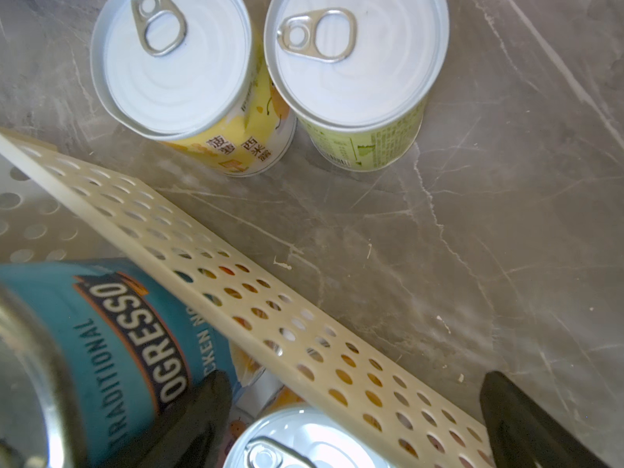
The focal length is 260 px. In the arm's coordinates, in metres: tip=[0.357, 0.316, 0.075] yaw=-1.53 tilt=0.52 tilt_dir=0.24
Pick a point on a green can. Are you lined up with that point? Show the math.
Green can: at (353, 65)
Where the gripper would land: (363, 334)
Error right in the image ≈ -0.001 m
Error up in the image ≈ 0.116 m
Image right, in the arm's axes = (cos(yaw), sin(yaw)) = (cos(-1.53), sin(-1.53)) = (0.041, -0.999)
Image up, in the arm's axes = (-sin(yaw), cos(yaw)) = (0.999, 0.041)
Move = error right * image right + error up * image up = -0.001 * (0.041, -0.999) + 0.116 * (0.999, 0.041) = (0.116, 0.006) m
New position = tip + move = (0.357, 0.316) + (0.116, 0.006) = (0.473, 0.322) m
Distance to move = sqrt(0.116^2 + 0.006^2) = 0.116 m
Lined up (within 0.02 m)? 0.116 >= 0.02, so no
